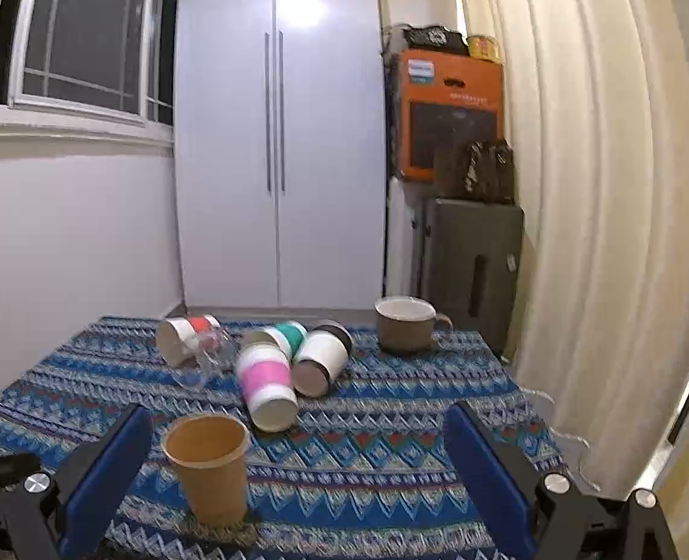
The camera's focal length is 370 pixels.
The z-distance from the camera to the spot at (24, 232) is 0.701m.
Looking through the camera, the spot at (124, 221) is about 1.230m away.
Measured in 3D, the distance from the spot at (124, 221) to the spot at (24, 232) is 0.537m.
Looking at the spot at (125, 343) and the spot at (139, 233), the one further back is the spot at (139, 233).
